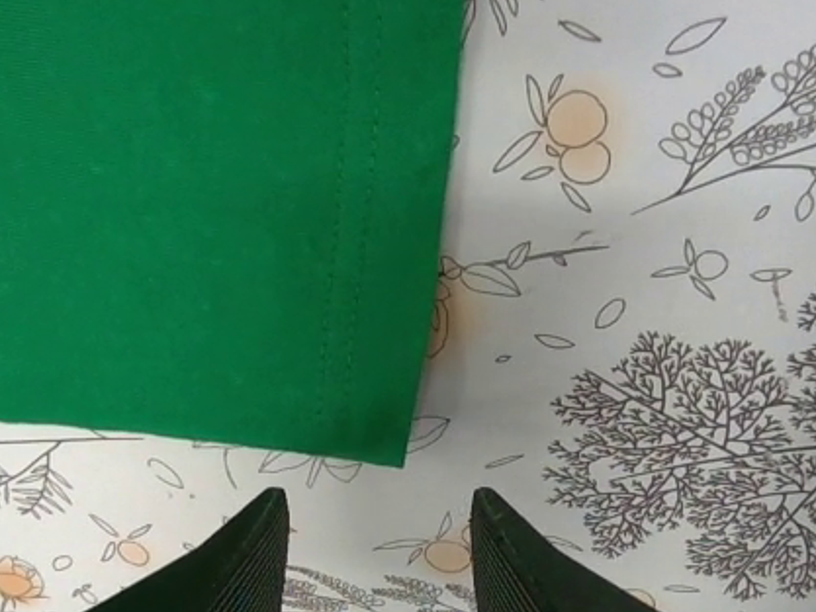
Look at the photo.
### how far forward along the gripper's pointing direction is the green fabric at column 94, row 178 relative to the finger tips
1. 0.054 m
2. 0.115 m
1.

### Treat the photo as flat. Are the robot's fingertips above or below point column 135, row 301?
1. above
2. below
2.

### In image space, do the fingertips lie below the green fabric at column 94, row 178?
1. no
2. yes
2.

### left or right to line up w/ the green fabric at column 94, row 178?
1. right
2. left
2.

